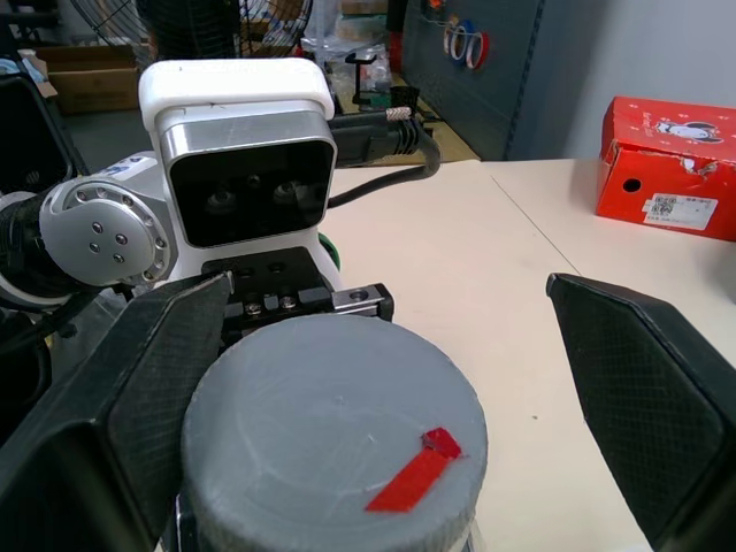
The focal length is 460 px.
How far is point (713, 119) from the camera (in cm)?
58.2
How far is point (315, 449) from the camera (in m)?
0.066
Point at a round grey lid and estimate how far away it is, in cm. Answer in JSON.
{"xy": [311, 414], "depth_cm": 7.1}
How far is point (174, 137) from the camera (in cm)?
10.6
